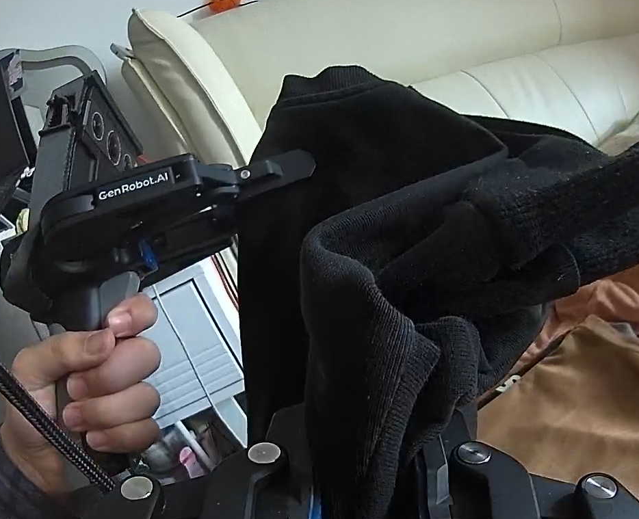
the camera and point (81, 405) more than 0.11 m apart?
yes
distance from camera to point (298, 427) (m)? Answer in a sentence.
The range from the camera to point (298, 427) is 0.100 m.
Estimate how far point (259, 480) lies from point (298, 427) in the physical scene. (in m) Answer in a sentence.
Between point (298, 427) and point (259, 480), the distance is 0.022 m.
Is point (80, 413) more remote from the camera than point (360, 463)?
yes
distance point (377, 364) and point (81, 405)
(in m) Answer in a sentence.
The direct distance between point (377, 364) and point (81, 405) works out to 0.164 m.
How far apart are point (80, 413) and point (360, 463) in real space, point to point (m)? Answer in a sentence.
The distance separating point (80, 413) and point (360, 463) is roughly 0.157 m.
